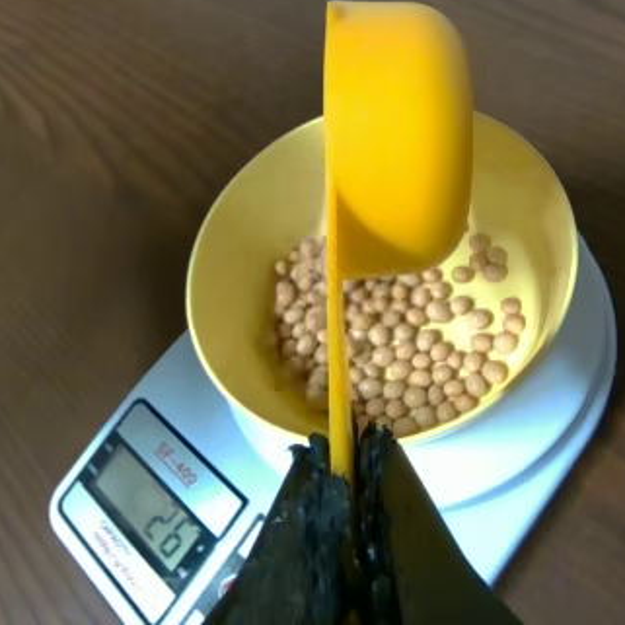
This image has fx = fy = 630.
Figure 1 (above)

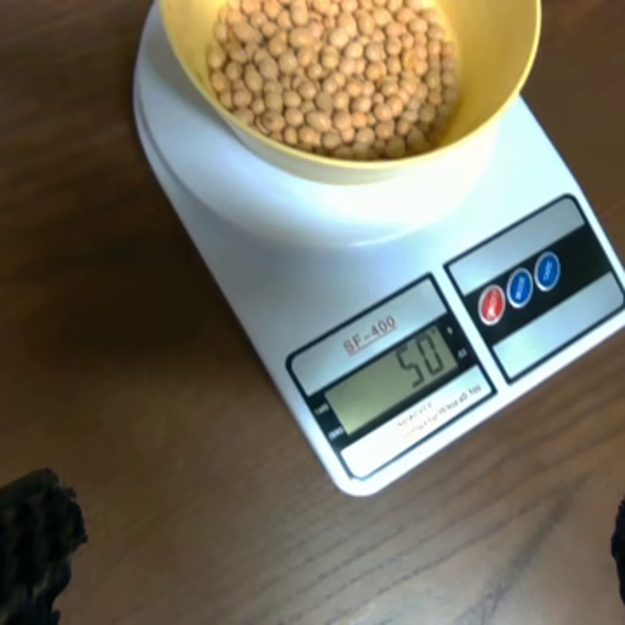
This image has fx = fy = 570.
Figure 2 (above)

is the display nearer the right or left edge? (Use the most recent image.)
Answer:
right
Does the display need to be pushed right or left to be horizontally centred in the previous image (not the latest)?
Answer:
right
